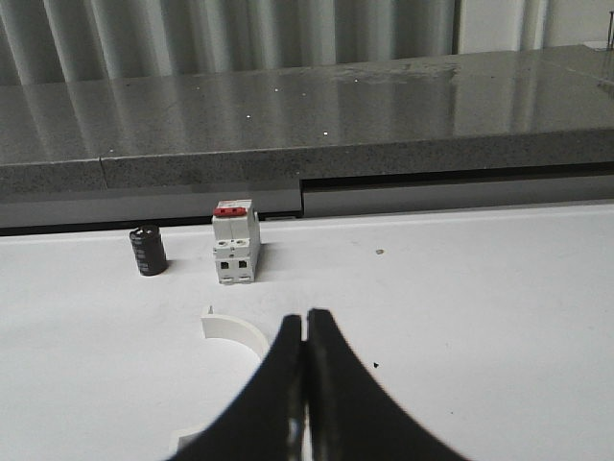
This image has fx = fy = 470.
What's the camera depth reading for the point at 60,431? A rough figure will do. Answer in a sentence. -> The depth is 328 mm.
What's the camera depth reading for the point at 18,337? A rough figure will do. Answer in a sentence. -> The depth is 428 mm.
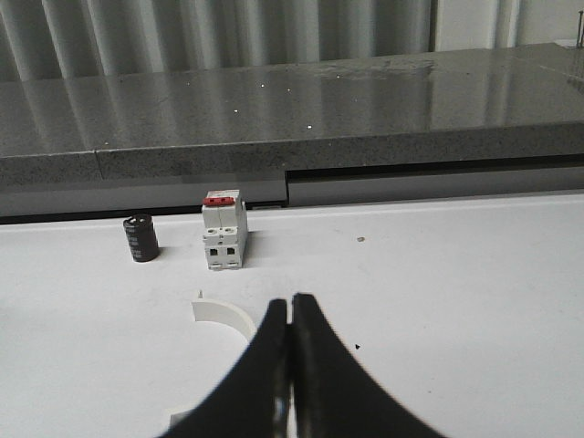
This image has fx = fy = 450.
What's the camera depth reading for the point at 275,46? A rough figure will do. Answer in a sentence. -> The depth is 1028 mm.
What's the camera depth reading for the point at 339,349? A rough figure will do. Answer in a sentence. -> The depth is 86 mm.
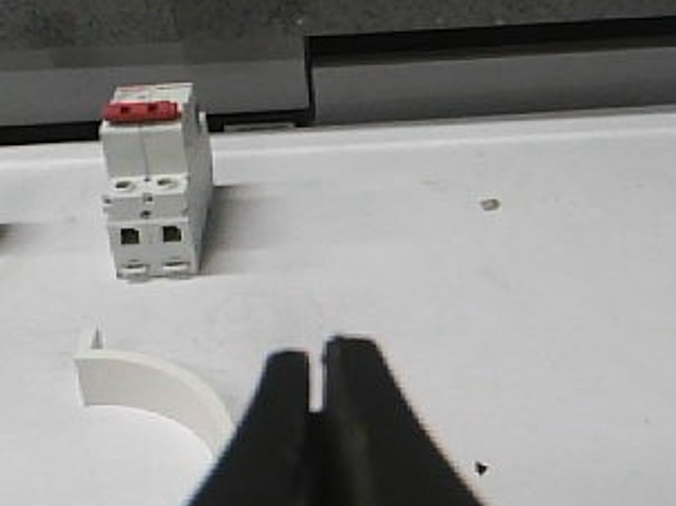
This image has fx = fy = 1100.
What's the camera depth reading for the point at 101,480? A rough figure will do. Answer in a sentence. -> The depth is 382 mm.
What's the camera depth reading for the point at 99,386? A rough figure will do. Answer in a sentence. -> The depth is 411 mm.
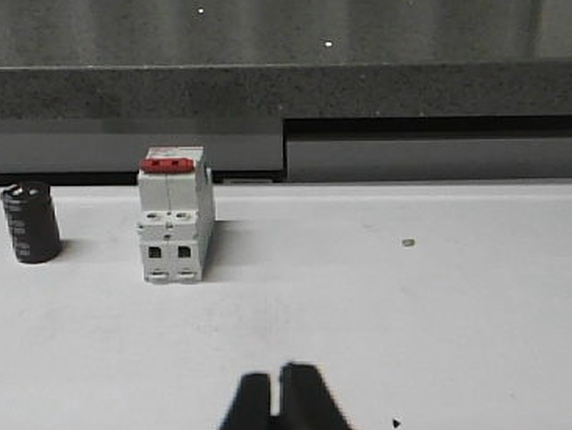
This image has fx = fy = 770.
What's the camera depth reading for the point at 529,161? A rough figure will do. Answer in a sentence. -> The depth is 580 mm.
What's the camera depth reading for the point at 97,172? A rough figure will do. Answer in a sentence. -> The depth is 596 mm.
